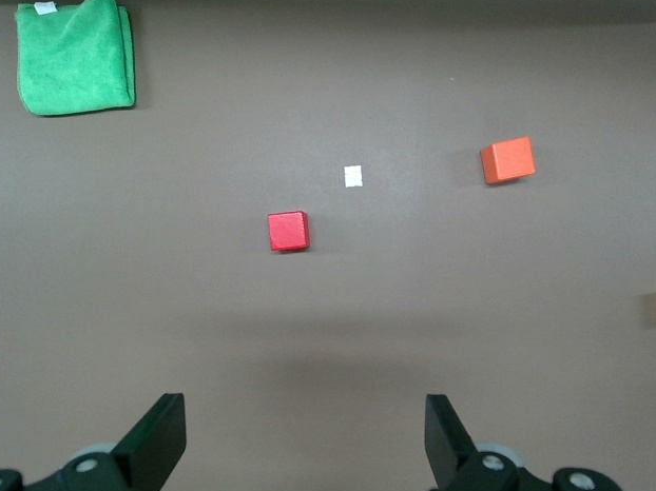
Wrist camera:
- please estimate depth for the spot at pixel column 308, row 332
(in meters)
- Roughly 0.602 meters.
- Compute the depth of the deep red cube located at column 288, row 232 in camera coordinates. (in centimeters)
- Roughly 55.2 centimeters from the viewpoint.
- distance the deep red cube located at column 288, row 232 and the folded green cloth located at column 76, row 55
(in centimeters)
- It comes to 40.2 centimeters.
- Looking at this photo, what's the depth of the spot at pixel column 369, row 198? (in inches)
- Depth: 23.2 inches.
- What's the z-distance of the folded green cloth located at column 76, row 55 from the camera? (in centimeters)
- I'd estimate 58.8 centimeters.
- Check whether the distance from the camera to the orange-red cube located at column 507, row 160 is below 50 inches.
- yes
